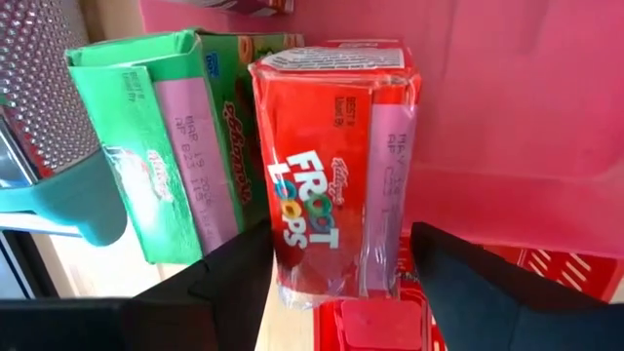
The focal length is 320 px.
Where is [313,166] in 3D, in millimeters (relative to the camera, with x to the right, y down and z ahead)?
(0, -3, 79)

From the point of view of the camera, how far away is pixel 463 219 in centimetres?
15.7

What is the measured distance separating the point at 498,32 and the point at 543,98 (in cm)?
4.5

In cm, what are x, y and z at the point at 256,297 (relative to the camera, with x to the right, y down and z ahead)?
(-1.6, 3.2, 8.6)

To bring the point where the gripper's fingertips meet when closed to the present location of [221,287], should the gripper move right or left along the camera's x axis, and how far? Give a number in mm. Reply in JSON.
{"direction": "left", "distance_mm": 29}

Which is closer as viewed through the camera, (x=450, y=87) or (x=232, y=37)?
(x=232, y=37)

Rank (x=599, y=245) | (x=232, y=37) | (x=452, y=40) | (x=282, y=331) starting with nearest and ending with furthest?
1. (x=232, y=37)
2. (x=599, y=245)
3. (x=452, y=40)
4. (x=282, y=331)

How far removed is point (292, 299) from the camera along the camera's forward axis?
10.1cm

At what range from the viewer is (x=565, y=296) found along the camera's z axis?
59 mm

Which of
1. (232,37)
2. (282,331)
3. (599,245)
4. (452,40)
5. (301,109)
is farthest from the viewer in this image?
(282,331)

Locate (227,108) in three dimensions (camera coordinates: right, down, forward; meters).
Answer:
(-0.025, -0.020, 0.092)

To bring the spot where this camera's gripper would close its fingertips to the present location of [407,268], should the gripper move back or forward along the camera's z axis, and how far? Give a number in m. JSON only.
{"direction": "forward", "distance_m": 0.044}

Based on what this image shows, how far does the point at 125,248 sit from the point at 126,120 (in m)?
0.254

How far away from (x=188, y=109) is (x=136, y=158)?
2.2 centimetres

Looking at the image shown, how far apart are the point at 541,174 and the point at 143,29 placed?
0.265 metres

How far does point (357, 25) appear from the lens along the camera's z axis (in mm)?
177

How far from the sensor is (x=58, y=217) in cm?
18.9

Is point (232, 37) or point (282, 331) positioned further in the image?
point (282, 331)

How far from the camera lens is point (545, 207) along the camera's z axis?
0.166m

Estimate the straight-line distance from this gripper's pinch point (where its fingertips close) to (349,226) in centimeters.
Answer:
2.6

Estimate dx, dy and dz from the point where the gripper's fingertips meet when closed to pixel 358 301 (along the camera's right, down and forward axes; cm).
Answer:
(1.1, 3.9, 4.0)

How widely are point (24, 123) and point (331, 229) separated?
0.178 m

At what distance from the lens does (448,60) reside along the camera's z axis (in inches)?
6.90

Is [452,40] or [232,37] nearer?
[232,37]

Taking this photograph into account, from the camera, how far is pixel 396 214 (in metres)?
0.083

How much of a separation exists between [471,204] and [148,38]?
0.535 feet

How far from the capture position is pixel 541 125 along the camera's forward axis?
0.589 ft
